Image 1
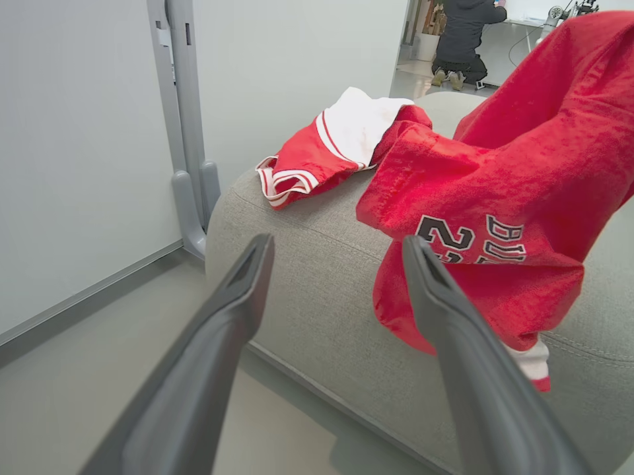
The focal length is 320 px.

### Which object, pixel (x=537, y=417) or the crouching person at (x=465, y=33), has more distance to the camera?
crouching person at (x=465, y=33)

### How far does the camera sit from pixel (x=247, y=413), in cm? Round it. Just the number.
53

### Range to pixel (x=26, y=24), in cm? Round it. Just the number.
42

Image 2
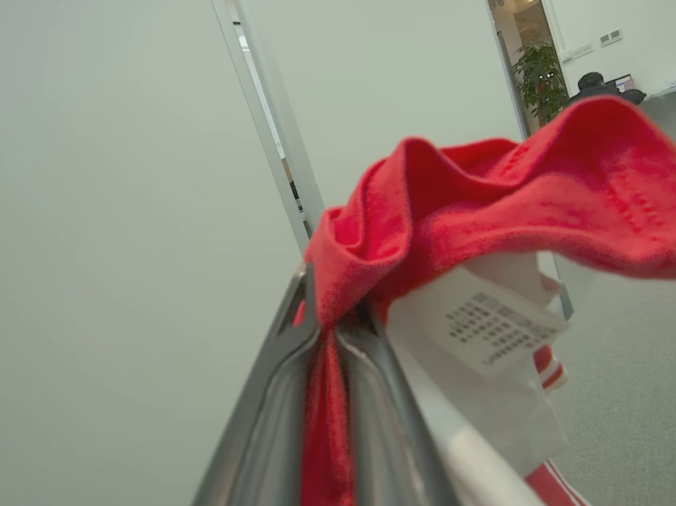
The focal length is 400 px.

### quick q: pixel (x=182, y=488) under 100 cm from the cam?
yes

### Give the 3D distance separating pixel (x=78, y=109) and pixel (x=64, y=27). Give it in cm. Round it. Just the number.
11

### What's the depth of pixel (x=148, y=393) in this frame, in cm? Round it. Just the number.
52

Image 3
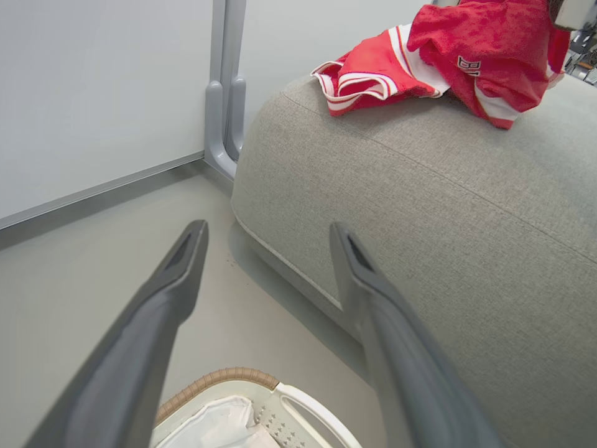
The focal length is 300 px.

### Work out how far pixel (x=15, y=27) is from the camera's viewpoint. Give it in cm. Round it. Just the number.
34

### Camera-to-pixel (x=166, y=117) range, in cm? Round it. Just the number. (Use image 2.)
58

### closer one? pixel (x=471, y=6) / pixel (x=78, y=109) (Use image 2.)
pixel (x=78, y=109)

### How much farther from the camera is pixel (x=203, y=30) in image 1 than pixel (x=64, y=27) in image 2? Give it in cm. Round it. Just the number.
12

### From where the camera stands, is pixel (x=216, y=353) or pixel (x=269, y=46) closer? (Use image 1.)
pixel (x=216, y=353)

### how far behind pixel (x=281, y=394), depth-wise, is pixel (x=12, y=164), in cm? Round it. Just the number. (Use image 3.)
11

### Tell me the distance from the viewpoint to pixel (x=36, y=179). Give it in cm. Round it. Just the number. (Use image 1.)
49

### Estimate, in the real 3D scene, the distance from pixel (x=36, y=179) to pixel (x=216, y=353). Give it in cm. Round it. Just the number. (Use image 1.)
59

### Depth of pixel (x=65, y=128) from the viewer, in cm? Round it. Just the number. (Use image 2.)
48

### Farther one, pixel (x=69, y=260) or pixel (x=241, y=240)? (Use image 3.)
pixel (x=241, y=240)

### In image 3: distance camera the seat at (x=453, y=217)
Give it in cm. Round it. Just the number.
32

